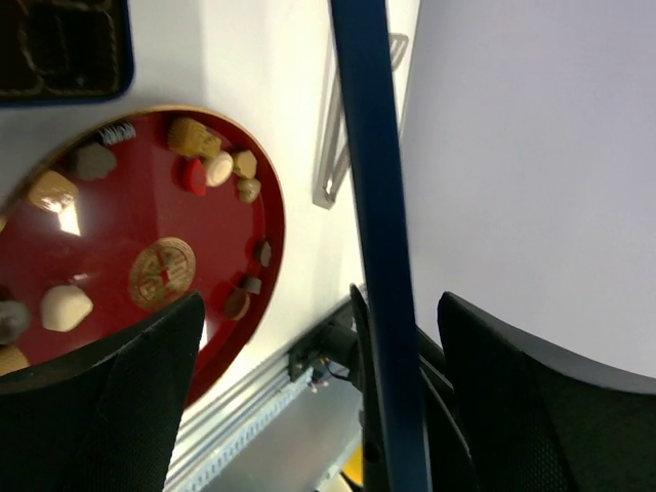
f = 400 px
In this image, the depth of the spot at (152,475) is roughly 0.099 metres.
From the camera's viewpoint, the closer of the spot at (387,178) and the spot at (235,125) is the spot at (387,178).
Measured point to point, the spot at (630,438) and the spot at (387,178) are 0.072 metres apart.
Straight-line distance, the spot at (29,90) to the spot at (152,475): 0.200 metres.
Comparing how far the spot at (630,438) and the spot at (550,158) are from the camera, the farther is the spot at (550,158).
